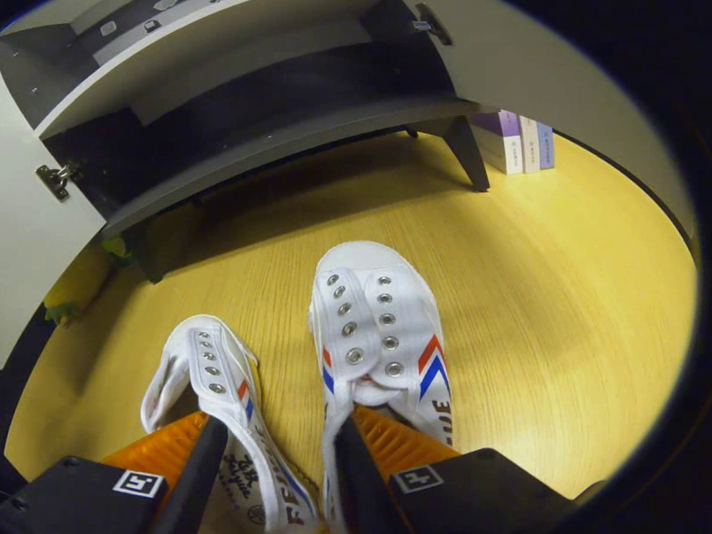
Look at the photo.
- the point at <287, 321> vs the point at <372, 335> closest: the point at <372, 335>
- range delta the point at <434, 217> minus the point at <239, 424>: 0.20 m
- true distance the point at <372, 335> to the point at <434, 217>: 0.22 m
- farther object (the point at <413, 434> | the point at <220, 200>): the point at <220, 200>
- sensor-to-point at <386, 166> distance: 0.43 m
- measured distance the point at <287, 321> to the point at <220, 200>: 0.39 m
- real distance the point at <239, 424> to the point at <386, 166>: 0.43 m
